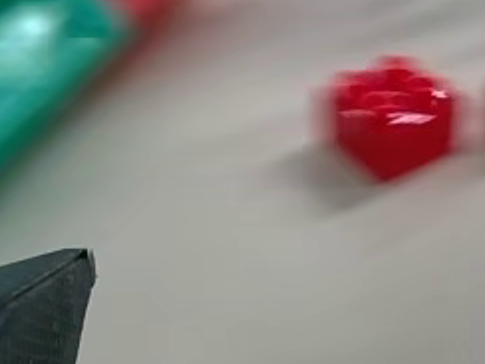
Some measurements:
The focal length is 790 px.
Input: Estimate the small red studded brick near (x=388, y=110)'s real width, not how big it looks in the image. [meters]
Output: 0.039
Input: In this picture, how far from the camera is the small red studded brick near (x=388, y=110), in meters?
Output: 0.232
